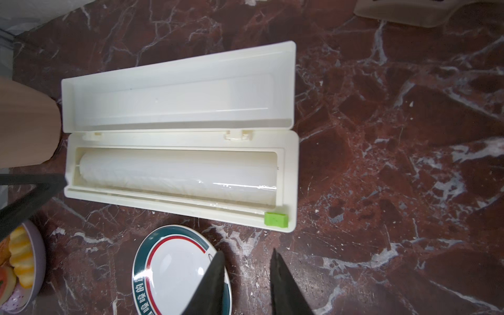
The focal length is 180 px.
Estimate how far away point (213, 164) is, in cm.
19.9
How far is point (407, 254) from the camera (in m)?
0.202
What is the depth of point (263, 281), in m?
0.251
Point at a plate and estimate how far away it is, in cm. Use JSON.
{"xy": [176, 254], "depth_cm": 29.1}
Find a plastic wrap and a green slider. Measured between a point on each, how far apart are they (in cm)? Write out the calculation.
Plastic wrap: pixel (235, 176), depth ≈ 18.9 cm
Green slider: pixel (273, 219), depth ≈ 16.5 cm
Gap in the image plane ≈ 5.1 cm
Depth gap = 18.9 - 16.5 = 2.4 cm
Distance = √(gap in the image plane² + depth gap²) = √(5.1² + 2.4²) = 5.6 cm
